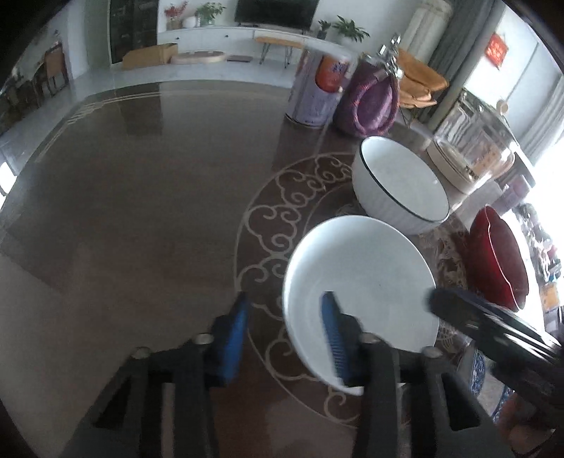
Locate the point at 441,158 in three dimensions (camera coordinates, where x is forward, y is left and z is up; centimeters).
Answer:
(32.5, -30.7, 16.5)

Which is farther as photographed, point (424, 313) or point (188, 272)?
point (188, 272)

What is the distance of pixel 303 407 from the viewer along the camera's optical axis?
0.410 feet

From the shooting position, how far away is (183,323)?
13.7 centimetres

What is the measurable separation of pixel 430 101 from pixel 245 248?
1853 millimetres

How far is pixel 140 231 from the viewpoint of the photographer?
161mm

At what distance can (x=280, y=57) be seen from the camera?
177.4 centimetres

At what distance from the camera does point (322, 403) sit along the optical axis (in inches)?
5.06

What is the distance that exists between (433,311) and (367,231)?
7.1cm

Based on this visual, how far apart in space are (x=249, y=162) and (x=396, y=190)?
0.17 metres

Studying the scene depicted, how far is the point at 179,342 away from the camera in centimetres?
13.0

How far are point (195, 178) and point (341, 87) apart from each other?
216mm

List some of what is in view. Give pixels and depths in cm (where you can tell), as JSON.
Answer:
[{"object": "dark red lobed dish", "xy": [497, 261]}, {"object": "glossy brown table", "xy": [141, 176], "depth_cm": 18.7}, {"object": "purple woven bag", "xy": [370, 102], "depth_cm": 23.6}, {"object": "printed cylindrical tin", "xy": [317, 92], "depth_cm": 23.0}, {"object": "plain white glazed ceramic bowl", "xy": [363, 278], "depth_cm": 15.1}]

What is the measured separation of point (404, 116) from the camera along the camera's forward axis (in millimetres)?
1704

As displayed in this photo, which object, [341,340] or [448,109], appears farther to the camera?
[448,109]

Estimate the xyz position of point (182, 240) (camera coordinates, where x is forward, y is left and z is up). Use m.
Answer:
(0.167, 0.086, 0.002)

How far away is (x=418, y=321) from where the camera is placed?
0.13 metres

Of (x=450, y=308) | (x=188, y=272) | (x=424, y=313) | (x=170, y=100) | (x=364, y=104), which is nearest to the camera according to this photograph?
(x=450, y=308)
